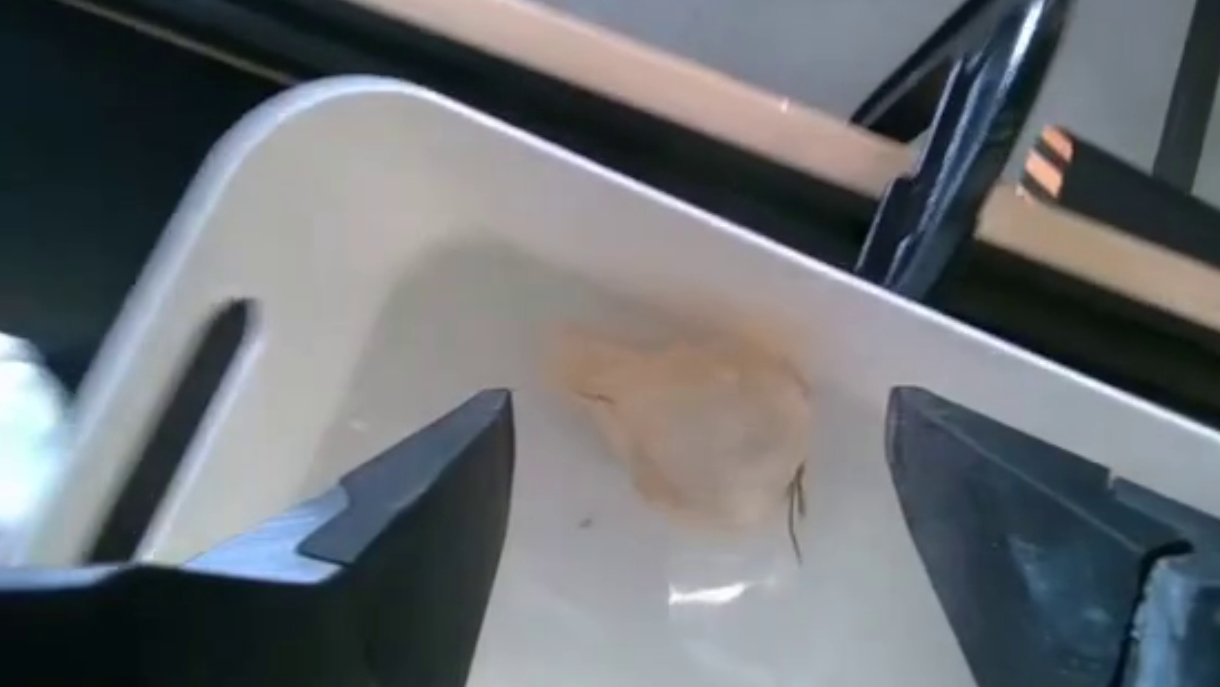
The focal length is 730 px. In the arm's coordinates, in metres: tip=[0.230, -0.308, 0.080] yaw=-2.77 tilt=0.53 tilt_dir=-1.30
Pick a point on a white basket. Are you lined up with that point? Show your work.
White basket: at (276, 183)
Going straight down, the gripper lands at: (686, 421)
Gap right in the picture ~ -0.068 m
Gap up in the picture ~ 0.036 m
Picture right, in the arm's axes = (cos(yaw), sin(yaw)) = (cos(-2.77), sin(-2.77)) = (-0.932, -0.363)
Picture up, in the arm's axes = (-sin(yaw), cos(yaw)) = (0.363, -0.932)
Move = gap right * picture right + gap up * picture up = -0.068 * (-0.932, -0.363) + 0.036 * (0.363, -0.932) = (0.076, -0.009) m
Goal = tip + move = (0.230, -0.308) + (0.076, -0.009) = (0.306, -0.317) m
Distance to move = sqrt(0.076**2 + (-0.009)**2) = 0.077 m
Lined up (within 0.02 m)? 0.077 >= 0.02, so no
